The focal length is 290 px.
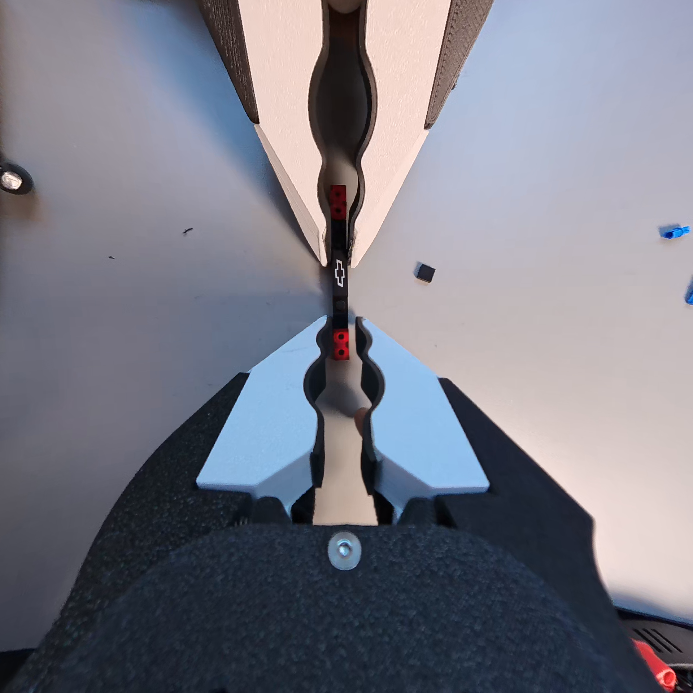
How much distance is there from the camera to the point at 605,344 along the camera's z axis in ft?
0.57

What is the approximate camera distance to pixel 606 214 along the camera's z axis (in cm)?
17.5

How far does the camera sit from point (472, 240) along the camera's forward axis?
6.52 inches

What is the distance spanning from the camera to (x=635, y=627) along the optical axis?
0.529 ft

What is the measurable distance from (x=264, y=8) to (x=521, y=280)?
163mm

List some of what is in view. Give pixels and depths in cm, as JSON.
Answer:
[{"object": "lego strip", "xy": [339, 277], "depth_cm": 15.0}, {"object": "grey table", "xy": [150, 300], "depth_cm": 14.5}]

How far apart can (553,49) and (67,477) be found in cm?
35.0

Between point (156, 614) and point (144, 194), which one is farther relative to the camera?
point (144, 194)

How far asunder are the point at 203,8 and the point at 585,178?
20.5 centimetres

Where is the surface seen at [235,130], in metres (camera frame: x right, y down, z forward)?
(-0.057, -0.112, 0.150)

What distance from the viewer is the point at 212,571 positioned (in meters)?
0.05

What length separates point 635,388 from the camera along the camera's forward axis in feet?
0.58

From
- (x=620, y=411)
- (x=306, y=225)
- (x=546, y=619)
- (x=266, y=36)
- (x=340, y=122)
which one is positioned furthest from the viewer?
(x=620, y=411)

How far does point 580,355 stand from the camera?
0.569 feet

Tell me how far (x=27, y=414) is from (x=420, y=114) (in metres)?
0.21

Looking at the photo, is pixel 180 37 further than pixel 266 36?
Yes

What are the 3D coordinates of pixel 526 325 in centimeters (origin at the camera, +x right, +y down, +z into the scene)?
(10.5, -1.3, 16.9)

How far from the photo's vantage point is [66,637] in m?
0.04
